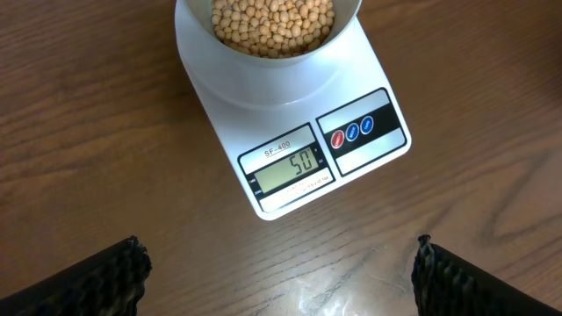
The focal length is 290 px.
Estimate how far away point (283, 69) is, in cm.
21.5
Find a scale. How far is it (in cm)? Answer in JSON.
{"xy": [307, 118], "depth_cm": 23.9}
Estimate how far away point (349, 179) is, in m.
0.248
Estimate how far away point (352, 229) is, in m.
0.260
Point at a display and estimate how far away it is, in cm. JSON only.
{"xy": [299, 163], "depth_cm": 24.1}
